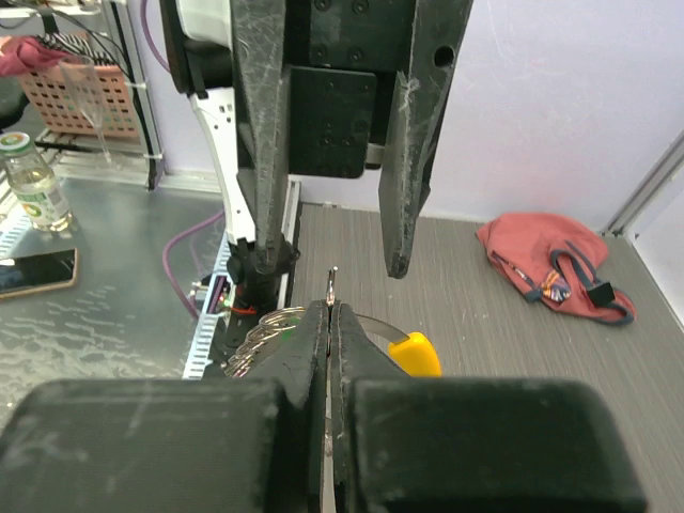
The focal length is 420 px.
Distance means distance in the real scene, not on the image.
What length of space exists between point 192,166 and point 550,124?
700mm

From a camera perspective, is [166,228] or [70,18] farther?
[166,228]

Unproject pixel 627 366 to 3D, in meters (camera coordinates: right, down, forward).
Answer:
(0.476, 0.171, 0.677)

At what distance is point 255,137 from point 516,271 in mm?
704

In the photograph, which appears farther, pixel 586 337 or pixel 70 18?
pixel 586 337

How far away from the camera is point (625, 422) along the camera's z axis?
23.99 inches

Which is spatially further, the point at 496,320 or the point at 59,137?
the point at 59,137

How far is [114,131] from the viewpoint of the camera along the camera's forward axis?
2.798 feet

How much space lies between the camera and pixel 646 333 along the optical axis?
72.7 cm

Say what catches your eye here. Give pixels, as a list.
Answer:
- yellow-orange segment [412,353]

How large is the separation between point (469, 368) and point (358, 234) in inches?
12.59

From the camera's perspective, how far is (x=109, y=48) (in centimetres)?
67.2

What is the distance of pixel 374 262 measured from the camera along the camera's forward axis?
2.529 feet

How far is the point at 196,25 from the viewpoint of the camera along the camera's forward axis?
1.404 ft

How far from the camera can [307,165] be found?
7.78 inches

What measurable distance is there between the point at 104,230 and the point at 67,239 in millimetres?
59

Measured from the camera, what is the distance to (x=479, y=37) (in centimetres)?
67.3

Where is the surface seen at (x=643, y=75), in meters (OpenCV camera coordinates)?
(0.522, -0.315, 0.705)
